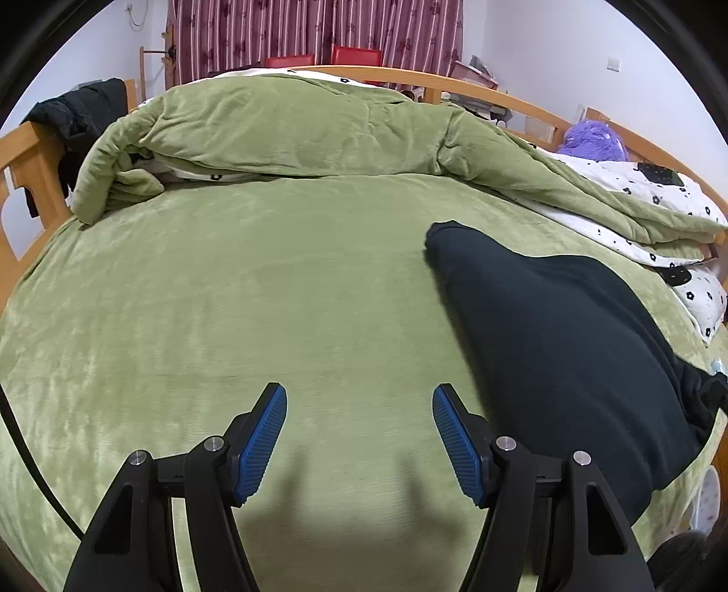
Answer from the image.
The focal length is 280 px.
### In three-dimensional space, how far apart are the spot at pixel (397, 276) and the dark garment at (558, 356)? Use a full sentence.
The segment joining the spot at pixel (397, 276) and the dark garment at (558, 356) has a length of 19.0 cm.

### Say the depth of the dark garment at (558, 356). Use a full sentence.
Measured from the camera, the dark garment at (558, 356) is 16.6 cm away.

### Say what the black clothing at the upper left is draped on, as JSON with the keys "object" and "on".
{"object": "black clothing", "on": "wooden bed frame"}

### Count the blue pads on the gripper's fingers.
Two

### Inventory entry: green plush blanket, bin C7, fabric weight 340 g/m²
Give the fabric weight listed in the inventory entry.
340 g/m²

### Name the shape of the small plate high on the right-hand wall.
Rectangular

